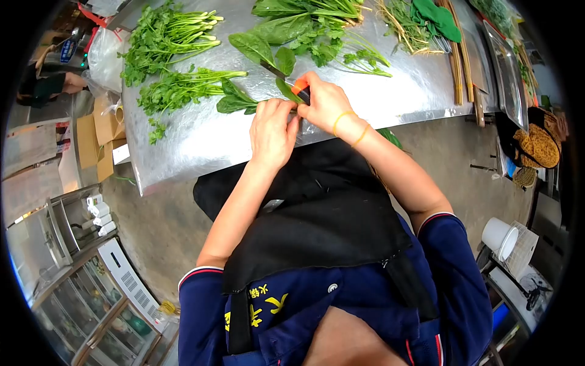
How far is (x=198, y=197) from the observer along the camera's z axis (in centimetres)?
59.0

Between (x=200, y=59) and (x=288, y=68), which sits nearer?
(x=288, y=68)

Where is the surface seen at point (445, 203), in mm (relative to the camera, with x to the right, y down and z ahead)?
(248, 31, 215)

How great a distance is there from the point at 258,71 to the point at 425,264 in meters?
0.417

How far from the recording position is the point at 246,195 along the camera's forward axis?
295 mm

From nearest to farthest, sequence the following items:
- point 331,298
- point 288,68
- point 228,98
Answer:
point 331,298, point 288,68, point 228,98

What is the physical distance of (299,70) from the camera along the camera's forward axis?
32.5 centimetres

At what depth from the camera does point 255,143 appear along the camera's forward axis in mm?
304

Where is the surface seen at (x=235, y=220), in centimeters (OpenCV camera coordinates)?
(-8.5, 5.9, 29.1)

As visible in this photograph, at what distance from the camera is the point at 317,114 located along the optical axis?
0.877ft

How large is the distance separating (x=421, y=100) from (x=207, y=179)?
66.3cm

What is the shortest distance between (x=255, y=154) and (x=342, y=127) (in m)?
0.145

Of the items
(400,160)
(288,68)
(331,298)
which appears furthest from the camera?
(288,68)

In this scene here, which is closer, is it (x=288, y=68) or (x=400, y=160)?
(x=400, y=160)

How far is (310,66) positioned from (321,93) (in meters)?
0.125

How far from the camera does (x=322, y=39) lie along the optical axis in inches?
11.95

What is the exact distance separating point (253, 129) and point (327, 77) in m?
0.182

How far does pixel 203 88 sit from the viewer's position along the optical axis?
31.7 cm

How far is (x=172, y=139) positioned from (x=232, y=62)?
0.727 feet

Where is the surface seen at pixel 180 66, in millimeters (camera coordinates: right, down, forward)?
(-264, -288, 336)

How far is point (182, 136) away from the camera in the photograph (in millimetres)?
370

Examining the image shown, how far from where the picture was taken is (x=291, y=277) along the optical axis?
18.1cm
